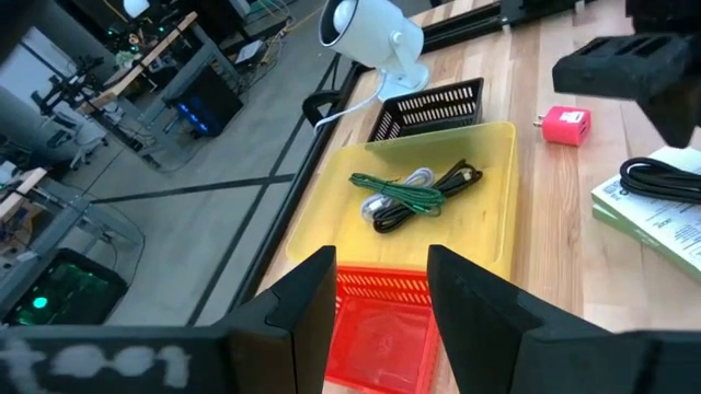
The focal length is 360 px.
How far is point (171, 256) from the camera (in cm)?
233.8
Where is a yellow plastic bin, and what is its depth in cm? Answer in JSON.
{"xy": [473, 226], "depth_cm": 40.2}
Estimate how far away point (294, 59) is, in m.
3.540
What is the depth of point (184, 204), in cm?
272.5
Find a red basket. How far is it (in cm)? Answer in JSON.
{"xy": [386, 329], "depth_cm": 37.0}
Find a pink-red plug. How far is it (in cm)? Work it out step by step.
Location: (565, 124)
Opposite edges: (559, 142), (565, 106)
Apparent span = √((565 − 559)² + (142 − 106)²) = 36 px
Real span ≈ 4.0 cm
Depth = focal length × real span / apparent span = 360 × 4.0 / 36 = 40.0 cm
